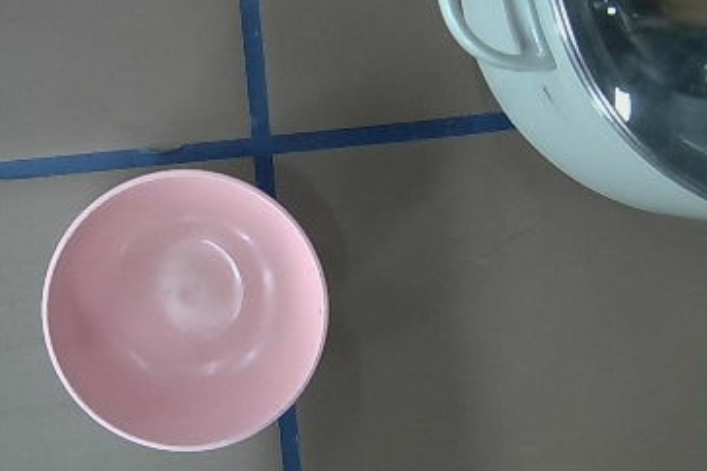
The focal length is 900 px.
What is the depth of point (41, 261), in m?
0.473
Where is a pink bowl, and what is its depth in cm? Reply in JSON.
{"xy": [184, 289], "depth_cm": 46.6}
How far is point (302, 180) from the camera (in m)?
0.471
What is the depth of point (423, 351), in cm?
48.3
